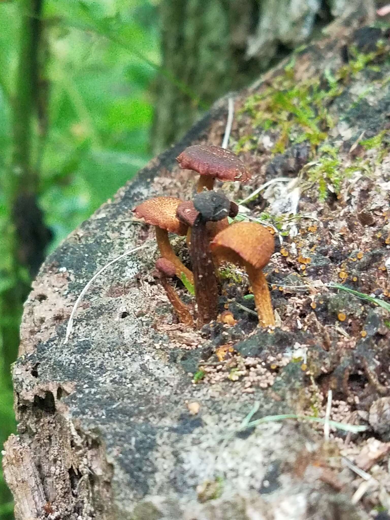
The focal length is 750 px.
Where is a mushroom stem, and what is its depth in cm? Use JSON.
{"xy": [204, 274], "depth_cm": 24.4}
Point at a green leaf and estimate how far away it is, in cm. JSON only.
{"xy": [307, 418], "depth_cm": 21.7}
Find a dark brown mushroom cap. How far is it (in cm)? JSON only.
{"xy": [213, 163], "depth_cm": 25.7}
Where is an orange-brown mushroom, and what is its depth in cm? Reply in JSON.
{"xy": [252, 258], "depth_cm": 22.5}
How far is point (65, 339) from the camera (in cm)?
25.4
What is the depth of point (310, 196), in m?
0.291
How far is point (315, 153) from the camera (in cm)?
31.3
